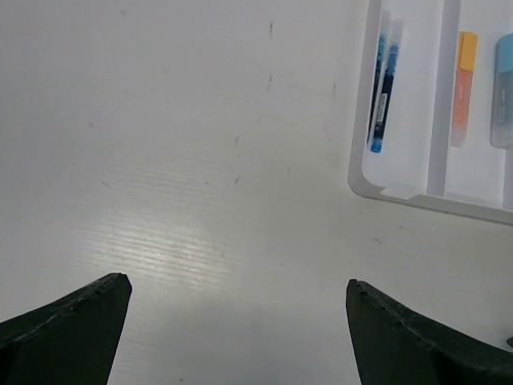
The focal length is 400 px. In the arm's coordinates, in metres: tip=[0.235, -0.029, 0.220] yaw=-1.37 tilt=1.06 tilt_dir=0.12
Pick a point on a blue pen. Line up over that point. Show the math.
Blue pen: pixel (398, 26)
Going straight down, the gripper lands at: (212, 299)
Error right in the image ≈ 0.182 m
Error up in the image ≈ 0.277 m
Image right, in the arm's axes = (cos(yaw), sin(yaw)) = (cos(-1.37), sin(-1.37)) = (0.199, -0.980)
Image up, in the arm's axes = (-sin(yaw), cos(yaw)) = (0.980, 0.199)
Move = error right × image right + error up × image up = 0.182 × (0.199, -0.980) + 0.277 × (0.980, 0.199) = (0.308, -0.123) m
New position = tip + move = (0.235, -0.029) + (0.308, -0.123) = (0.543, -0.152) m
Distance to move = √(0.308² + (-0.123)²) = 0.332 m
Lined up to begin with (within 0.02 m)? 0.332 ≥ 0.02, so no
